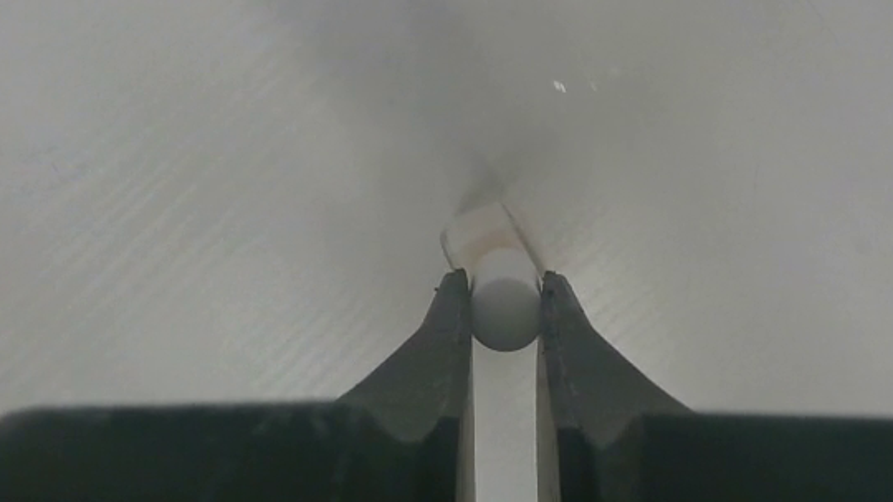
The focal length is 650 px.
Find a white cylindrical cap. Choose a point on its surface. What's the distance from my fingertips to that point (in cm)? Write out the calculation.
Where the fingertips would meet: pixel (510, 289), depth ≈ 14.9 cm
White cylindrical cap: pixel (505, 303), depth ≈ 12.8 cm
Ahead = object depth - fingertip depth = 12.8 - 14.9 = -2.1 cm
Right of the fingertips ≈ -0.1 cm
Down from the fingertips ≈ 0.0 cm
Distance = sqrt(ahead^2 + right^2 + down^2) = sqrt((-2.1)^2 + (-0.1)^2 + 0.0^2) = 2.1 cm
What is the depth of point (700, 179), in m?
0.20
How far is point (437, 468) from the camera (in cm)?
6.2
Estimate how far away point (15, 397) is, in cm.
18.3
